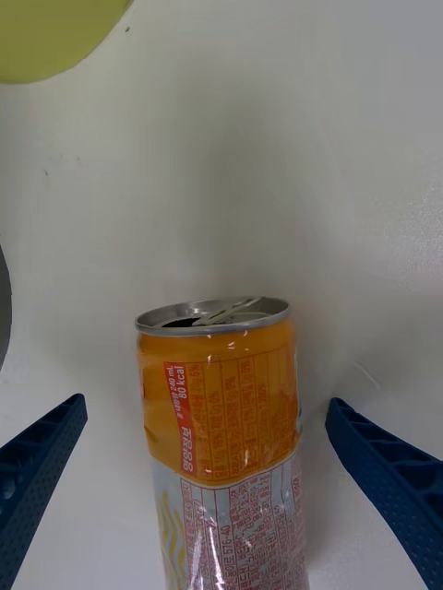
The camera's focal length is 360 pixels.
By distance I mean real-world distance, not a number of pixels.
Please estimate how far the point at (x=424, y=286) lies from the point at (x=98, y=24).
15.9 centimetres
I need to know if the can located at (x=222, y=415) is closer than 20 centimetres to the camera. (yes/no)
yes
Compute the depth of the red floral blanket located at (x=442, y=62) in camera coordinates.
I don't see a red floral blanket.
